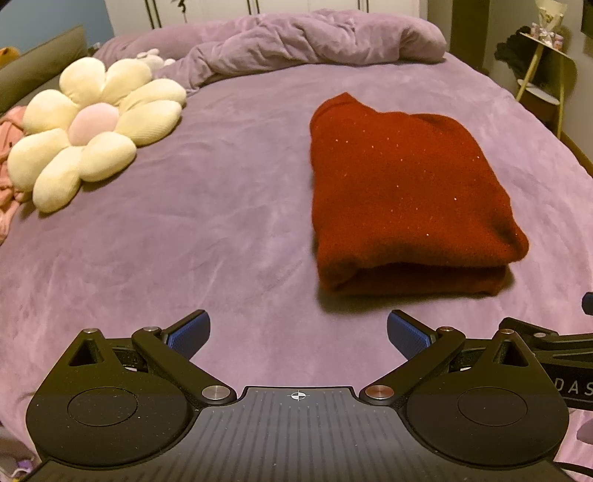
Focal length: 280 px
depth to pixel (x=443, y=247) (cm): 21.9
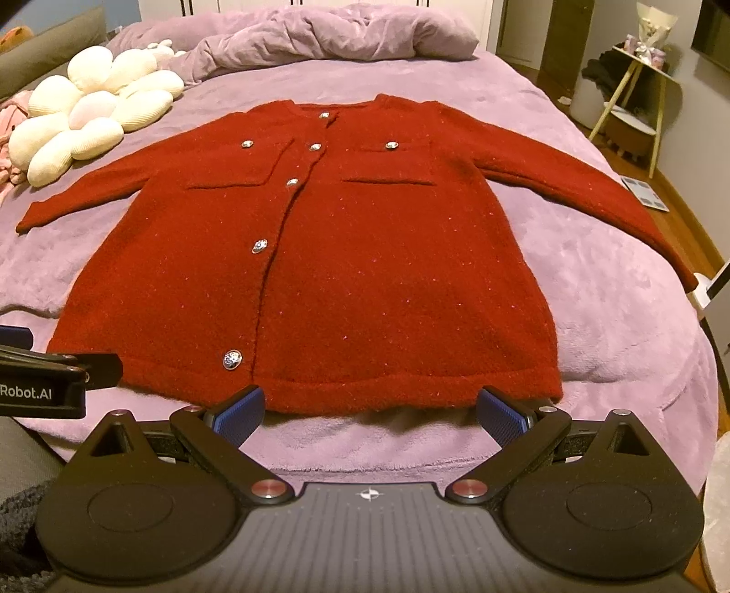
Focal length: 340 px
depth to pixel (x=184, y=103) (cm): 69.7
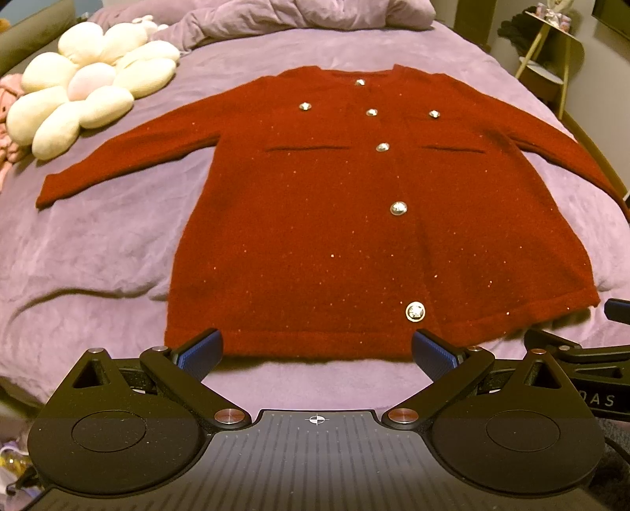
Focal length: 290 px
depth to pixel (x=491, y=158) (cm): 35.7
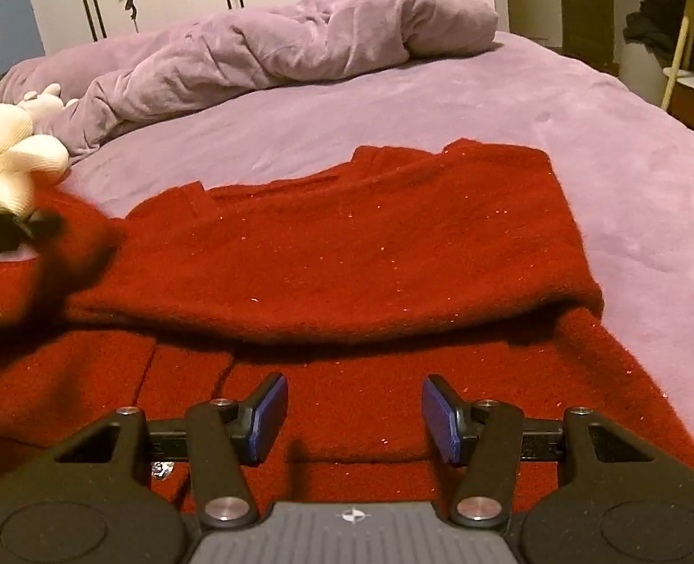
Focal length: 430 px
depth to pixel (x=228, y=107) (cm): 75.4
